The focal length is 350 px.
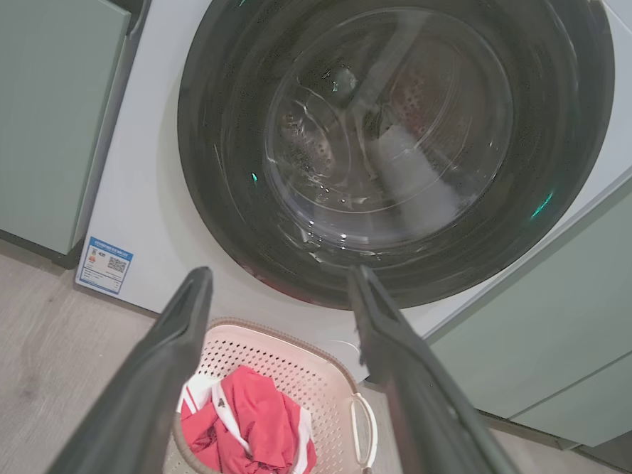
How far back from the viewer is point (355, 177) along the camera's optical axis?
51.1 centimetres

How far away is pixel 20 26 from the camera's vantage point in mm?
346

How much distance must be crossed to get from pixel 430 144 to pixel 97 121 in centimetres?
42.9

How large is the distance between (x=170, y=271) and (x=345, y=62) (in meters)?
0.411

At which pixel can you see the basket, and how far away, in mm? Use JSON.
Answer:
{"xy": [326, 364], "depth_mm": 629}

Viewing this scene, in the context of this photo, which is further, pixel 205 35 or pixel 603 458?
pixel 603 458

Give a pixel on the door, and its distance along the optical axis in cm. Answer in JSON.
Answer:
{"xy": [235, 201], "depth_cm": 45.8}

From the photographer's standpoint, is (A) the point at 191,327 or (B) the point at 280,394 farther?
(B) the point at 280,394

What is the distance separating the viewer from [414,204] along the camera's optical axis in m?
0.530

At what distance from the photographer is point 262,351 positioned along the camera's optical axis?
614 mm

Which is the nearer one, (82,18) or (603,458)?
(82,18)

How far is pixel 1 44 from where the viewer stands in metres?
0.355

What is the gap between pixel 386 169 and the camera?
1.650 ft

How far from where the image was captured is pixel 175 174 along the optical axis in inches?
18.23

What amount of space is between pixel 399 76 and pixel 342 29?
9.0 cm

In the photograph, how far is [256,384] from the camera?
0.602m

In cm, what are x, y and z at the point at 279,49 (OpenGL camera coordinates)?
(-3.9, 20.4, -37.6)

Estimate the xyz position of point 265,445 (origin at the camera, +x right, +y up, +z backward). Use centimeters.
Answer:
(-7.4, -30.7, -51.1)

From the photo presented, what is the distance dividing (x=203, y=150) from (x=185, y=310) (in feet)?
1.194
